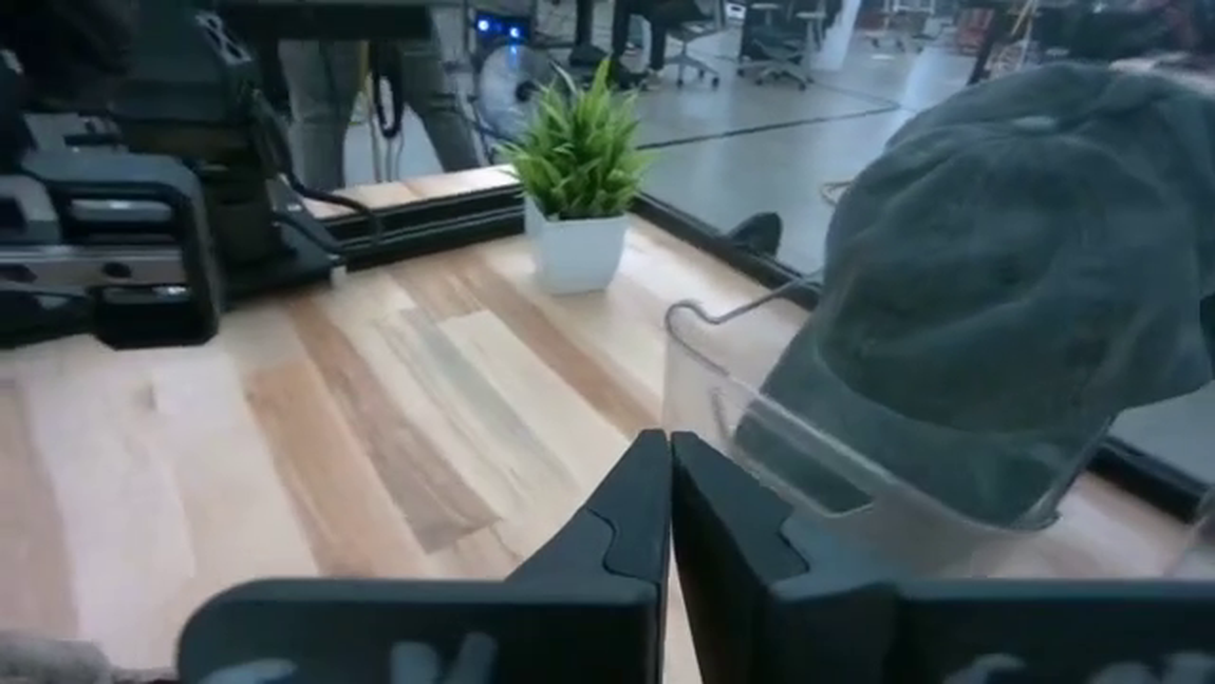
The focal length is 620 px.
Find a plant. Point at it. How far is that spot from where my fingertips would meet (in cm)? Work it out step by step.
Where the fingertips would meet: pixel (669, 449), depth ≈ 10.9 cm
Plant: pixel (579, 162), depth ≈ 43.3 cm
Forward = object depth − fingertip depth = 43.3 − 10.9 = 32.4 cm
Right of the fingertips ≈ -3.1 cm
Down from the fingertips ≈ -14.7 cm
Distance = √(forward² + right² + down²) = √(32.4² + (-3.1)² + (-14.7)²) = 35.7 cm
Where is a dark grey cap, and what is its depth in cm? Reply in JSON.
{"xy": [1018, 278], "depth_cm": 25.5}
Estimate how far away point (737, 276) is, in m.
0.56
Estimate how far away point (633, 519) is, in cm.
7.1
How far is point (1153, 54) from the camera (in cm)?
236.7
